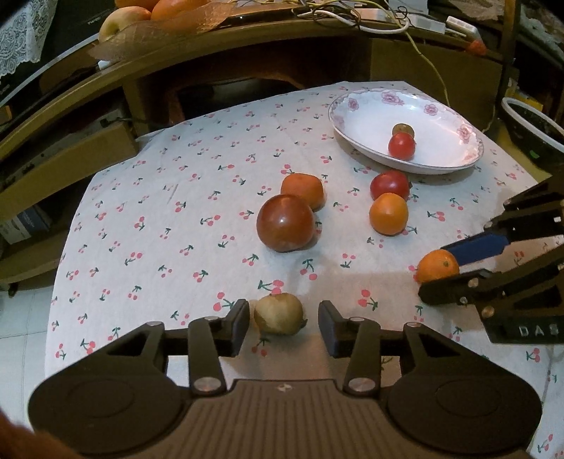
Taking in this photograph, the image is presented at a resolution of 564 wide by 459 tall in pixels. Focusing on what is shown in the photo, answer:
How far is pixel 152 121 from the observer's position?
13.66 inches

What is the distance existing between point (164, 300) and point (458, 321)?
21.5cm

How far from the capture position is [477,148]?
0.21 m

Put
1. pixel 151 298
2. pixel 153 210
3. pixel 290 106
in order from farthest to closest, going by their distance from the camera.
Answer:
1. pixel 290 106
2. pixel 153 210
3. pixel 151 298

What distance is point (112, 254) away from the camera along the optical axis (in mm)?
211

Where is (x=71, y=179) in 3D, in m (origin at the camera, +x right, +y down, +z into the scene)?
(-0.340, -0.104, 0.308)

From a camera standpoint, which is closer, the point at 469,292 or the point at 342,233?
the point at 469,292

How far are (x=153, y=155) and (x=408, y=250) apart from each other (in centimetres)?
31.8

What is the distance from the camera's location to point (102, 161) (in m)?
0.31

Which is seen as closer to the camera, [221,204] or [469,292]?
[469,292]

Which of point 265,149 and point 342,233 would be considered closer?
point 342,233

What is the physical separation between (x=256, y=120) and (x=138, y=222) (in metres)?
0.21

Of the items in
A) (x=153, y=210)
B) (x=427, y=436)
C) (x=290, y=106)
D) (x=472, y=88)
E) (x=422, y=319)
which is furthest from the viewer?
(x=472, y=88)

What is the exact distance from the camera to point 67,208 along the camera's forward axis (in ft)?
1.58

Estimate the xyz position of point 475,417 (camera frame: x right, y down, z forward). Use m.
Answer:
(0.041, 0.037, 0.035)

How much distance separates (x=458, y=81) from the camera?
1.330 ft

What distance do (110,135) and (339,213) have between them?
0.33m

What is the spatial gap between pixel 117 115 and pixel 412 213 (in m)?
0.42

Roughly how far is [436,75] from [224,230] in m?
0.53

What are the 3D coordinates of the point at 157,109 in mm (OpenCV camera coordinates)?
(-209, -224, 358)

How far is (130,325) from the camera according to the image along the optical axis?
0.17 meters

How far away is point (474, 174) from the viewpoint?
0.23m

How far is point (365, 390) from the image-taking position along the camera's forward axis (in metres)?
0.06
